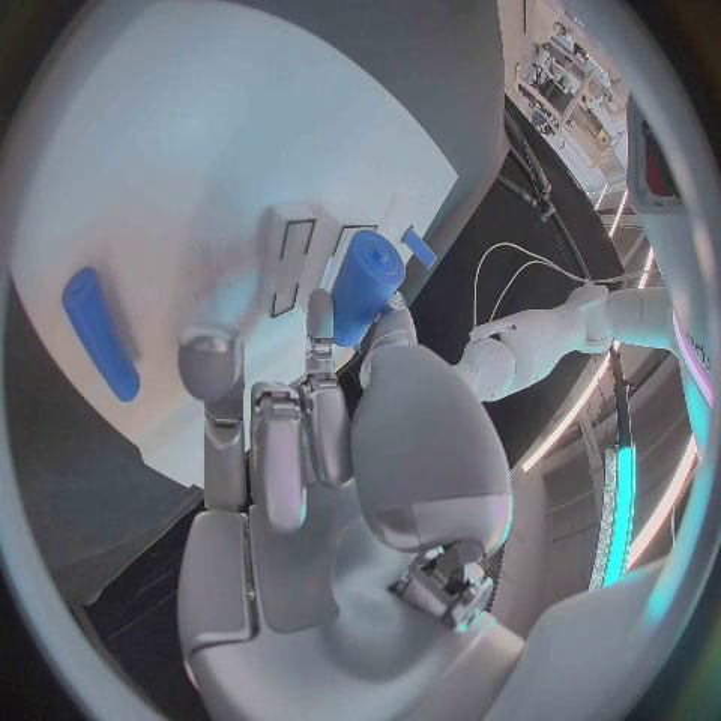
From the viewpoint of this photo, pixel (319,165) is 8.3 centimeters away.
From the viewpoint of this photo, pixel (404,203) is 17.4 centimeters away.
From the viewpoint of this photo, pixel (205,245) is 6.6 centimeters away.
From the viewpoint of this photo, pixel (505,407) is 94.9 centimeters away.
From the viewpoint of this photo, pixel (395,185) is 14.3 centimeters away.
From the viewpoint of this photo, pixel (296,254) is 10.2 centimeters away.
